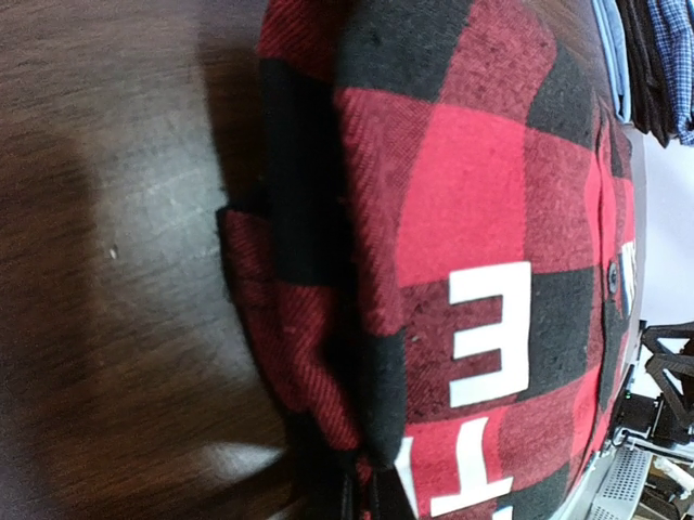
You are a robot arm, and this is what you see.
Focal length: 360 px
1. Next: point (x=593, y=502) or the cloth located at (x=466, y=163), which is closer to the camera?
the cloth located at (x=466, y=163)
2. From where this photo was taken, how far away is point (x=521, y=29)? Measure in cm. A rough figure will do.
7 cm
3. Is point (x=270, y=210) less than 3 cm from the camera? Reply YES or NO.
NO
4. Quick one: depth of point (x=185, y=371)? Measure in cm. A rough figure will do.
7 cm
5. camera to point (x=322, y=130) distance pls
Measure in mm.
61 mm
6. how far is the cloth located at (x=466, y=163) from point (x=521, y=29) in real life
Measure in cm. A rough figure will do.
4 cm
